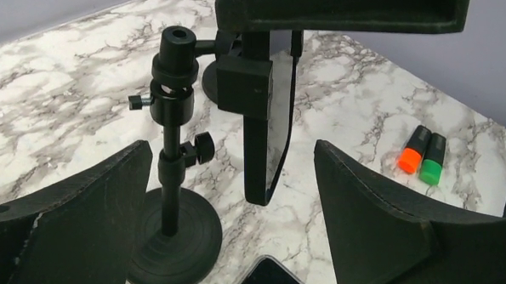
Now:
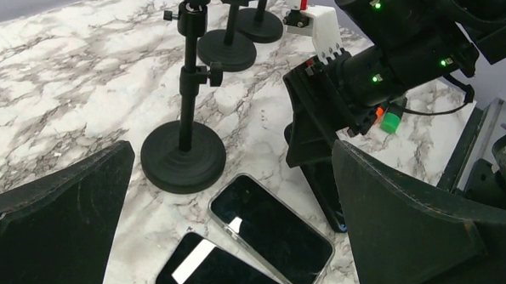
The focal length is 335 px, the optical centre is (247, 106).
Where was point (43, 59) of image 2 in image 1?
[19, 103]
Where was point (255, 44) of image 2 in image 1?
hidden
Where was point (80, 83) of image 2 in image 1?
[63, 134]
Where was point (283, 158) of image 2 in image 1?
[311, 227]
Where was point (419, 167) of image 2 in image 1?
hidden
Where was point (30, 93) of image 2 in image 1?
[1, 149]
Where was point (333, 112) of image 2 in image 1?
hidden
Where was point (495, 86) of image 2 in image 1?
out of view
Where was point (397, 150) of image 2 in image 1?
hidden
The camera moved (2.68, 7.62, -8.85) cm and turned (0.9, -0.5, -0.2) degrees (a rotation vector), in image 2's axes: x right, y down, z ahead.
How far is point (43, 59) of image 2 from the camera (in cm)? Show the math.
In image 1: (19, 103)
Lens distortion: small
With the camera's turn undone = (19, 103) rotated by (-0.9, 0.5, 0.2) degrees = (23, 107)
Parallax in y = 107 − 59 = 48 px
Pixels from centre = 107 − 106 = 1 px
Depth = (focal length × move down − pixels from centre × move ahead) ÷ parallax = (335 × 7.62 − 1 × (-8.85)) ÷ 48 = (2552.7 − (-8.85)) ÷ 48 = 2561.55 ÷ 48 = 53.4 cm
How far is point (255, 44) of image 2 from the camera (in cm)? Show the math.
In image 1: hidden, so can't triangulate
Estimated depth ≈ 66.8 cm
